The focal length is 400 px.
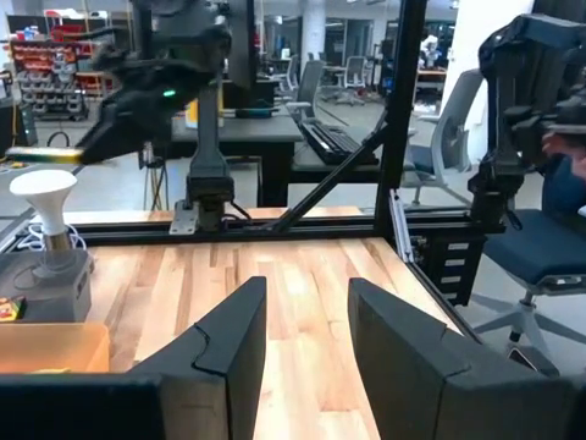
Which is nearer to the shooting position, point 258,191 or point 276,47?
point 258,191

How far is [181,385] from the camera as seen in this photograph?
0.129 feet

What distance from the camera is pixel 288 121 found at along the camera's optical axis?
1.243 metres

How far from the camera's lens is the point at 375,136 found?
753 millimetres

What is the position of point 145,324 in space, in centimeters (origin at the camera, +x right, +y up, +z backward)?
(-20.9, -14.8, -54.6)

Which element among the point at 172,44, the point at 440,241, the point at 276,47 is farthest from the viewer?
the point at 276,47

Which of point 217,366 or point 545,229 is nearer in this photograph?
point 217,366

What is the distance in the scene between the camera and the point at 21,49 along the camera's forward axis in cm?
429.0

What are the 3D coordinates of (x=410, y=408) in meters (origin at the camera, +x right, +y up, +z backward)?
(0.021, -0.033, -0.071)

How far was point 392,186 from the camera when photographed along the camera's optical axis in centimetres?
79.5

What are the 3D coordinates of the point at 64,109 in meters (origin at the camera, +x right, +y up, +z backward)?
(-2.758, 1.330, -4.596)

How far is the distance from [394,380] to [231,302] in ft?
0.122

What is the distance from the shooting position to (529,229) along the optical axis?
1.535 metres

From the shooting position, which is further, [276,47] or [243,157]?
[276,47]

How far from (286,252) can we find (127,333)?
0.331 metres

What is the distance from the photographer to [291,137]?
3.505 ft

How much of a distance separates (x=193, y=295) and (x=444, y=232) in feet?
1.767

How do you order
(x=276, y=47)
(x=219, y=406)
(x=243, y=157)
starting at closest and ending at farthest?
1. (x=219, y=406)
2. (x=243, y=157)
3. (x=276, y=47)

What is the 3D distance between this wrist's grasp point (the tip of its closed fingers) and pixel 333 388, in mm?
395

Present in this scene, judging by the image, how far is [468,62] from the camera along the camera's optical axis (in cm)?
372.2

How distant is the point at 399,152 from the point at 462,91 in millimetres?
1888

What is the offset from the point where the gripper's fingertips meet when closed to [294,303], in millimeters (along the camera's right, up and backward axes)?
(-3, -109, -502)

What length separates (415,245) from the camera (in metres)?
0.849

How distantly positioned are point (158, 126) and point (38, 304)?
29.5cm

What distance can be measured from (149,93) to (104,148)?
3.06 inches

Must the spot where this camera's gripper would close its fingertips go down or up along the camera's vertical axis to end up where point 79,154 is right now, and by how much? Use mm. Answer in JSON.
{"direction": "up", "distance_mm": 90}

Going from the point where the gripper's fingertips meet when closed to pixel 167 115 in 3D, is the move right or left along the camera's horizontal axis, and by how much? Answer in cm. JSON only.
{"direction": "left", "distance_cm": 14.5}
